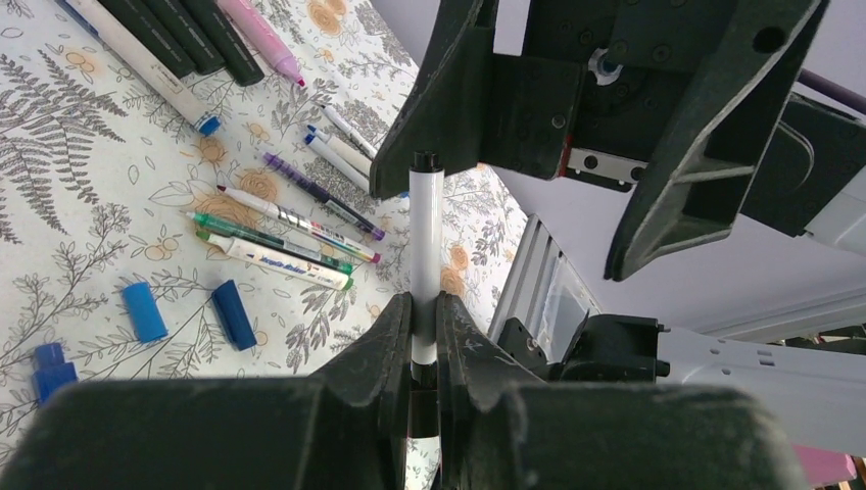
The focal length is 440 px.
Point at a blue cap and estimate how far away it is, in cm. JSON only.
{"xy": [148, 324], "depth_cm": 22.2}
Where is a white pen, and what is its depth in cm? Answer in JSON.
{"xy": [103, 26], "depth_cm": 26.2}
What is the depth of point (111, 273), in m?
0.23
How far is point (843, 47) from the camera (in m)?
0.43
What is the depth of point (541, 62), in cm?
18.1
